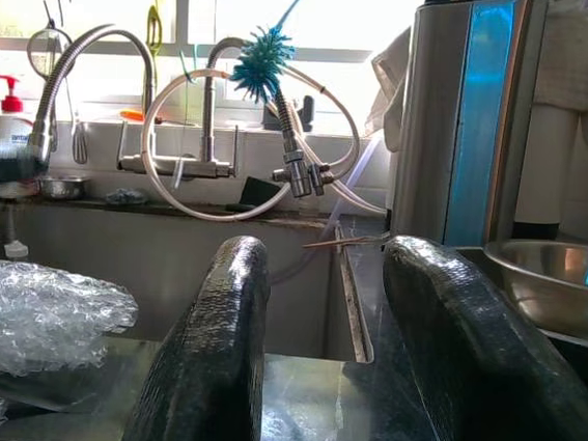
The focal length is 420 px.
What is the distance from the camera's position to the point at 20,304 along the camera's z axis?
0.616 ft

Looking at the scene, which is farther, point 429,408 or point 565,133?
point 565,133

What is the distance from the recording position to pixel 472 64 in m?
0.366

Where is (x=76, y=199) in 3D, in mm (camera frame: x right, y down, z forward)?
(-360, -35, 658)

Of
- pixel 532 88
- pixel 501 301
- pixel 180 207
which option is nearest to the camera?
pixel 501 301

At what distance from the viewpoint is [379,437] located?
0.513ft

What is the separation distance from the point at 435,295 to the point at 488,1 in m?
0.381

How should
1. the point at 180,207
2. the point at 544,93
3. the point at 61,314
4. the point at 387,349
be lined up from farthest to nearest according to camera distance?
the point at 180,207 → the point at 544,93 → the point at 387,349 → the point at 61,314

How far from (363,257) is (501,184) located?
144 mm

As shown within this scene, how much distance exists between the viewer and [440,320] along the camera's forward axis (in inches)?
2.71

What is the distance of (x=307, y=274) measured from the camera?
621 millimetres

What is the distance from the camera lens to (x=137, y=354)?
0.196m

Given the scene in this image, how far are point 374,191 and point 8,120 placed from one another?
58.8 centimetres

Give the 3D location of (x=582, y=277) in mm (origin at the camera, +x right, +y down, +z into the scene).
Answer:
(199, 39, 283)

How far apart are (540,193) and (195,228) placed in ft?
1.556

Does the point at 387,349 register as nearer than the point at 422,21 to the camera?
Yes

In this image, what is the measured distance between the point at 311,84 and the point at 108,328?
0.424 m

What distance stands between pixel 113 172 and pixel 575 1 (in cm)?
67.6

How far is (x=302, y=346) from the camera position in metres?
0.633

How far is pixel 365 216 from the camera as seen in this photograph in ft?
1.990

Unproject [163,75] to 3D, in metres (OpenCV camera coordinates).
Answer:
(-0.221, -0.246, 0.679)

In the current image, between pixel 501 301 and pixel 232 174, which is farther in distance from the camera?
pixel 232 174

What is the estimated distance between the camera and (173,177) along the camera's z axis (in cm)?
59.1
